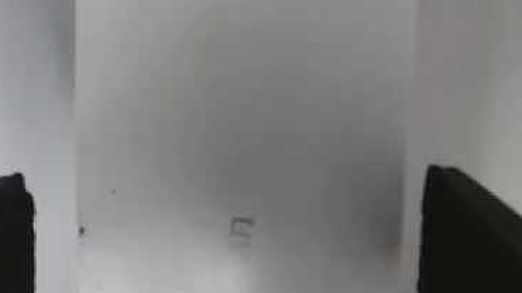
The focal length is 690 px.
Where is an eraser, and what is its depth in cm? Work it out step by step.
Position in the image: (243, 185)
Edge pixels: (78, 171), (404, 171)
Size in pixels = 404 − 78 = 326 px
Real size ≈ 6.2 cm
Distance from the camera = focal length × real size ÷ size in pixels = 690 × 6.2 ÷ 326 = 13.1 cm
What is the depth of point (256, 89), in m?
0.13
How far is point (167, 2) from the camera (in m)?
0.12
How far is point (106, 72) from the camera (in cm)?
12.8
